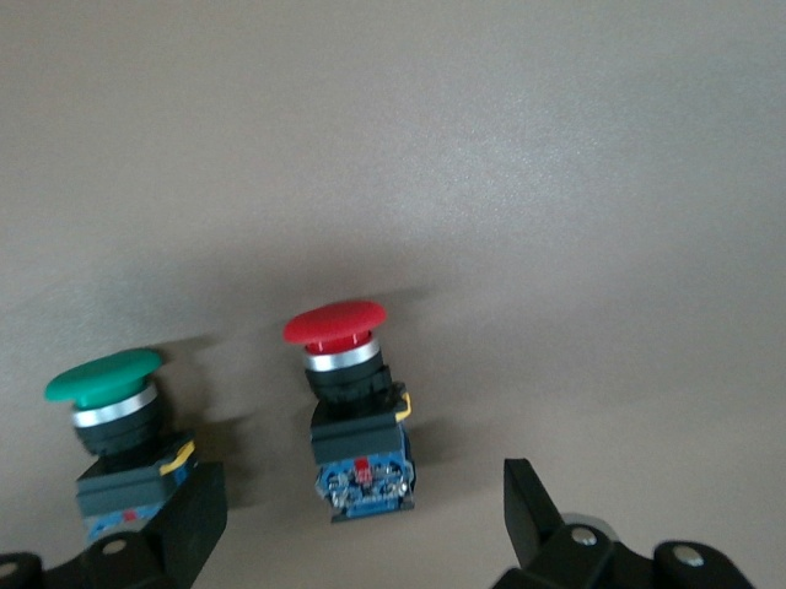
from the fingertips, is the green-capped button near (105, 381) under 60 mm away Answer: no
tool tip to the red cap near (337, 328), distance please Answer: About 0.050 m from the red cap near (337, 328).
